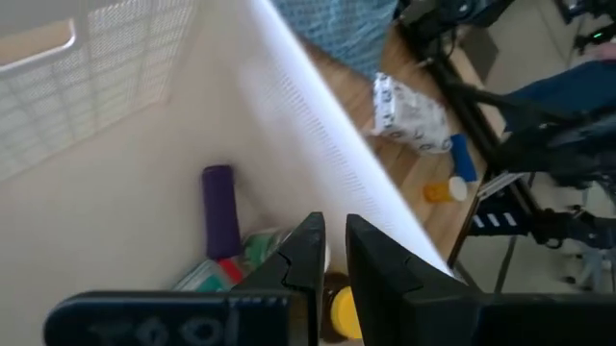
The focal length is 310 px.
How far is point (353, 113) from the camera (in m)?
0.546
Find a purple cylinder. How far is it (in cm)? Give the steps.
Pixel: (217, 177)
Endpoints: (218, 165), (224, 257)
Size in the image = sqrt((224 - 218)^2 + (257 - 165)^2) = 92 px
Actual size ≈ 10.5 cm
Distance = focal length * actual size / size in the image = 310 * 10.5 / 92 = 35.4 cm
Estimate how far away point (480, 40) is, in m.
2.796
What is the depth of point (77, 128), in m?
0.292
